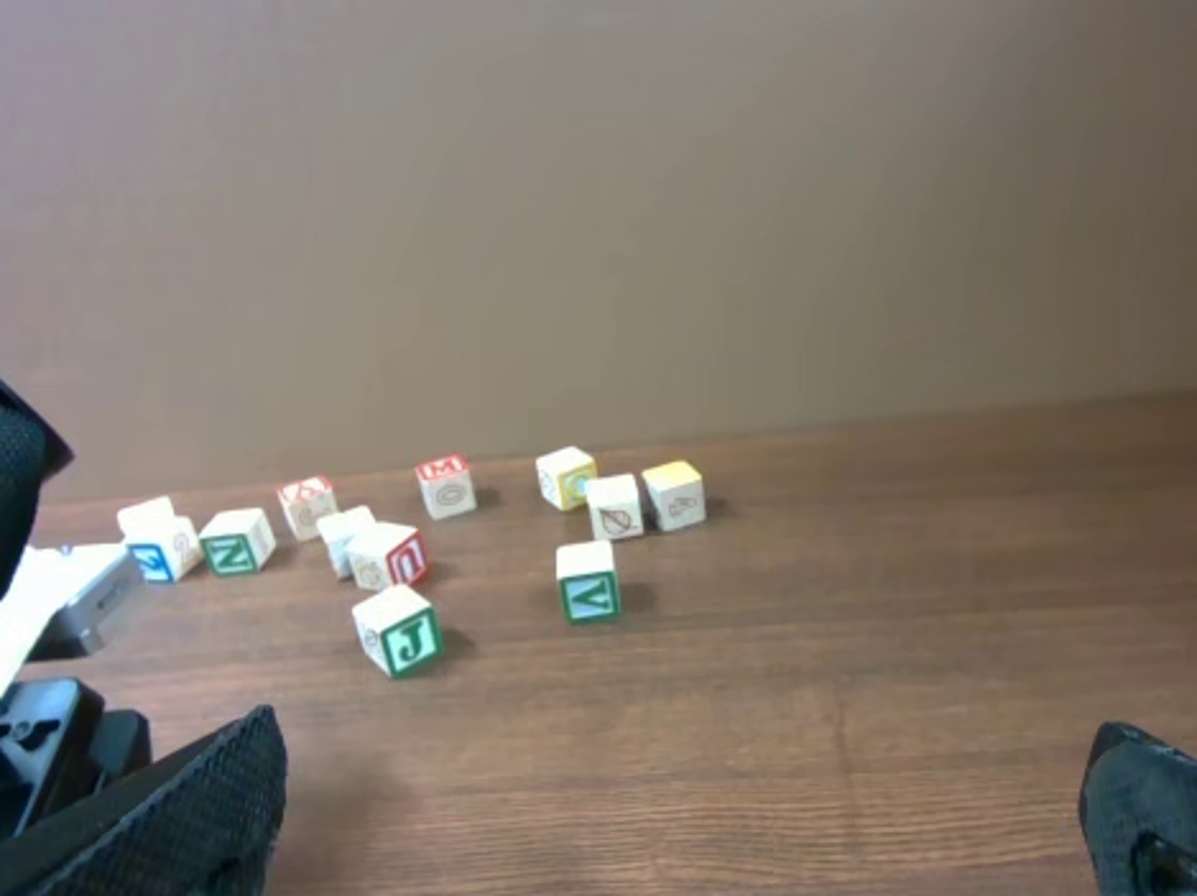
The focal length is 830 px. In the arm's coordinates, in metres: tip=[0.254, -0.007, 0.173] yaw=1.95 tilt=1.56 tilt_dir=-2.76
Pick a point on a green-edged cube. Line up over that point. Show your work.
Green-edged cube: pixel (585, 573)
Going straight down, the gripper lands: below the picture
Error right in the picture ~ -0.067 m
Error up in the picture ~ 0.293 m
Picture right, in the arm's axes = (cos(yaw), sin(yaw)) = (cos(1.95), sin(1.95)) = (-0.370, 0.929)
Picture up, in the arm's axes = (-sin(yaw), cos(yaw)) = (-0.929, -0.370)
Move = error right * picture right + error up * picture up = -0.067 * (-0.370, 0.929) + 0.293 * (-0.929, -0.370) = (-0.247, -0.171) m
New position = tip + move = (0.254, -0.007) + (-0.247, -0.171) = (0.007, -0.178) m
Distance to move = sqrt((-0.247)**2 + (-0.171)**2) = 0.300 m
Lined up to begin with (within 0.02 m)? 0.300 >= 0.02, so no
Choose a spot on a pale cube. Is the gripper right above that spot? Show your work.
Pale cube: pixel (672, 481)
Going straight down, the gripper lands: below the picture
Error right in the picture ~ -0.024 m
Error up in the picture ~ 0.388 m
Picture right, in the arm's axes = (cos(yaw), sin(yaw)) = (cos(1.95), sin(1.95)) = (-0.370, 0.929)
Picture up, in the arm's axes = (-sin(yaw), cos(yaw)) = (-0.929, -0.370)
Move = error right * picture right + error up * picture up = -0.024 * (-0.370, 0.929) + 0.388 * (-0.929, -0.370) = (-0.352, -0.166) m
New position = tip + move = (0.254, -0.007) + (-0.352, -0.166) = (-0.098, -0.173) m
Distance to move = sqrt((-0.352)**2 + (-0.166)**2) = 0.389 m
Lined up (within 0.02 m)? 0.389 >= 0.02, so no
